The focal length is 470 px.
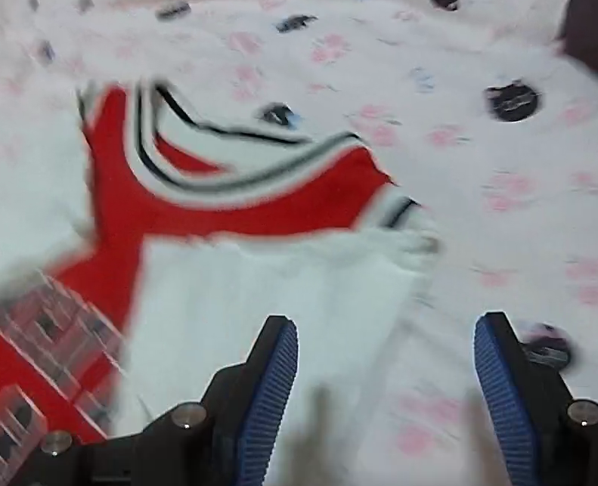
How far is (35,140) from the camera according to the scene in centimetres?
28.4

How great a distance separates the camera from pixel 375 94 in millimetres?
261

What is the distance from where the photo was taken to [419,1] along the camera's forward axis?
30.7cm

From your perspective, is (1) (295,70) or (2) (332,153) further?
(1) (295,70)

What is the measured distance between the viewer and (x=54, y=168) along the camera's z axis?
246 millimetres

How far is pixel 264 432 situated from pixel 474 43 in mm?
289

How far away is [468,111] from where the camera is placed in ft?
0.815

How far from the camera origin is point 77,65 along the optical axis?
0.345m

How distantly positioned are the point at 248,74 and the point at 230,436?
0.829ft

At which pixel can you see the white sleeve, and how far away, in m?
(277, 295), 0.193 m

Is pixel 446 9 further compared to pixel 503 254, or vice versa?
pixel 446 9

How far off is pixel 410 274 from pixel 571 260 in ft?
0.260

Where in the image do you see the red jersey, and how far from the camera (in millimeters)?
(246,204), 221 millimeters

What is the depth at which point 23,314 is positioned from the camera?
7.86 inches

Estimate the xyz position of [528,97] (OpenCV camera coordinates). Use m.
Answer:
(0.135, -0.086, 0.241)

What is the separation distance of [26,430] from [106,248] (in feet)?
0.320

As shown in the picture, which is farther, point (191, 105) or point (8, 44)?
point (8, 44)

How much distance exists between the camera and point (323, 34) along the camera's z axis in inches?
11.89

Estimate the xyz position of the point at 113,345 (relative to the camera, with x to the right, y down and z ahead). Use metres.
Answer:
(-0.081, 0.045, 0.186)
